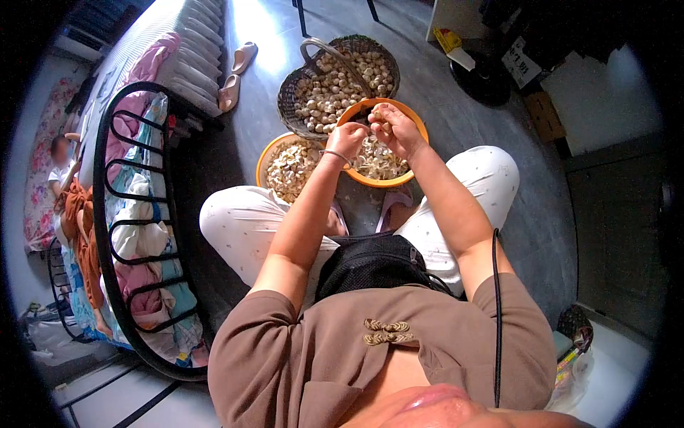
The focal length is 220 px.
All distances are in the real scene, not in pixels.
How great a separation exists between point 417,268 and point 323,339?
227mm

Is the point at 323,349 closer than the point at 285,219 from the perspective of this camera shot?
Yes

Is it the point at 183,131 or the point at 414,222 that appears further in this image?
the point at 183,131

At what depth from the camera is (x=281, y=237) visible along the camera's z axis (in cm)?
39.2

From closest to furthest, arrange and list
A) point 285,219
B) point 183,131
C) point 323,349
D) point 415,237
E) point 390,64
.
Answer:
point 323,349 → point 285,219 → point 415,237 → point 390,64 → point 183,131

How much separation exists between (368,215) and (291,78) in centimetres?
63.7

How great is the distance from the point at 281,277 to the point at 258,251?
122 mm

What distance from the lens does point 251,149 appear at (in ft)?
3.027

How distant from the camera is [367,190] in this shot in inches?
33.16

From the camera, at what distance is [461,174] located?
14.91 inches

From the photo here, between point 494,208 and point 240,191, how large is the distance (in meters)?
0.522

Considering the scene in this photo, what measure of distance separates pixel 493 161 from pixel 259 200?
488 mm

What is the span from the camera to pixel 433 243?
1.381ft

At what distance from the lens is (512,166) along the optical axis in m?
0.330

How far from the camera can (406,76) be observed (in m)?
0.830

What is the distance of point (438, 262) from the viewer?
0.415 metres

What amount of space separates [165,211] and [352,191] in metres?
0.677

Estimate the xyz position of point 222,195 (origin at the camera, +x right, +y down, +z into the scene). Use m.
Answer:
(-0.245, -0.053, 0.405)

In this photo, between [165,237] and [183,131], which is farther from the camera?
[183,131]

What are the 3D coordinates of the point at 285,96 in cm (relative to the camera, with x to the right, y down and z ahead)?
(-21.9, -48.9, 73.8)

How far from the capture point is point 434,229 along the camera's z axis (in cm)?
42.7

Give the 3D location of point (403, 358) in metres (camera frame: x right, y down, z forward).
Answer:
(0.073, 0.161, 0.213)

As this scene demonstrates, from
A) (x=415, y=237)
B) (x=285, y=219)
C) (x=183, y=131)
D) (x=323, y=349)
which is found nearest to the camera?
(x=323, y=349)
